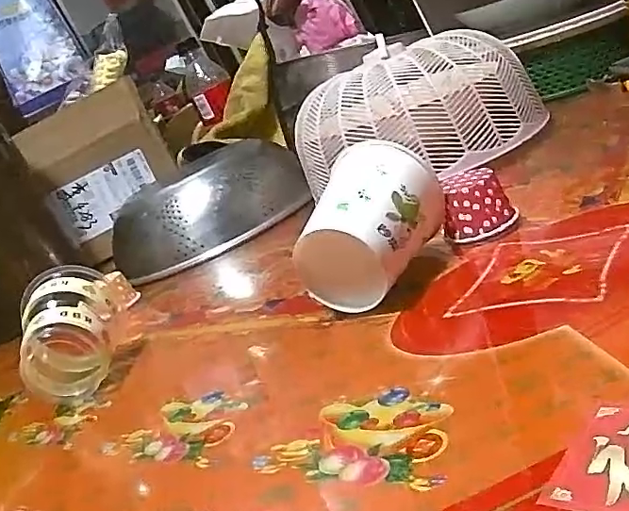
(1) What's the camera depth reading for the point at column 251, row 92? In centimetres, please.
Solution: 83.2 cm
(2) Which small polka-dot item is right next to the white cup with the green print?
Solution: A small red cup with white dots is next to the white cup.
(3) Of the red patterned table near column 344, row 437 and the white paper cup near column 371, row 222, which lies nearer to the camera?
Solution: the red patterned table
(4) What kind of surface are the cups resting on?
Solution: A shiny orange-red patterned tabletop
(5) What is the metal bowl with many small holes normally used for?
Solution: It is used for draining water from washed or cooked food.
